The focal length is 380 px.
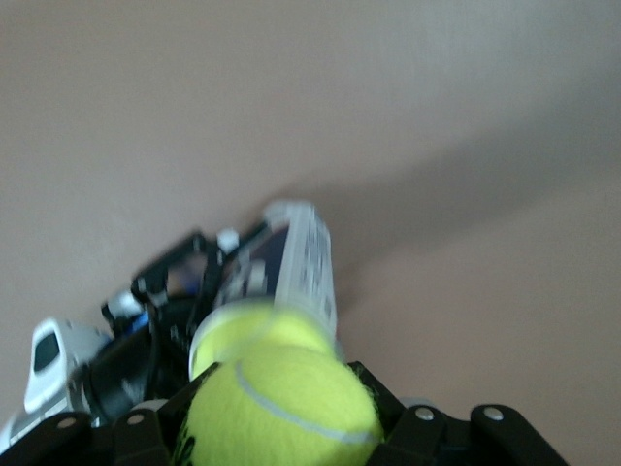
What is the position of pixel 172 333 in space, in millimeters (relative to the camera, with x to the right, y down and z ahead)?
(-100, 70, 265)

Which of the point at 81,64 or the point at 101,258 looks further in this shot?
the point at 101,258

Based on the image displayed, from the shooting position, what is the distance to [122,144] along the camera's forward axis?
367mm

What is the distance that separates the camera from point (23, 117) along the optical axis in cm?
36.6

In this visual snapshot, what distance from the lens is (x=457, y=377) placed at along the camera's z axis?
1.337 ft

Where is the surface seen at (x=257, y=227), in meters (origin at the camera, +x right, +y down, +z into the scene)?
(-0.043, -0.005, 0.295)

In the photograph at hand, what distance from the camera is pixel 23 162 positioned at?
37.7 centimetres

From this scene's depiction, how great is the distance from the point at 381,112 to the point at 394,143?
0.101 feet

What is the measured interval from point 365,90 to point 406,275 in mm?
184

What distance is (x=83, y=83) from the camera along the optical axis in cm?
35.5

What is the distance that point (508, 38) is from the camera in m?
0.323

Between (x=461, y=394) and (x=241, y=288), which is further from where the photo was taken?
(x=461, y=394)

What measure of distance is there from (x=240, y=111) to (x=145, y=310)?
0.650ft

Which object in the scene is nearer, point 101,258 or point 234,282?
point 234,282

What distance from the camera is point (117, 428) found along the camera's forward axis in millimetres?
104

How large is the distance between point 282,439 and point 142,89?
356 millimetres

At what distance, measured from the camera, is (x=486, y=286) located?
1.245 ft

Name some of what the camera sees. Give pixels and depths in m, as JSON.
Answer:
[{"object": "ball", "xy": [281, 409], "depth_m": 0.098}, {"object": "can", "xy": [305, 262], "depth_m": 0.210}]
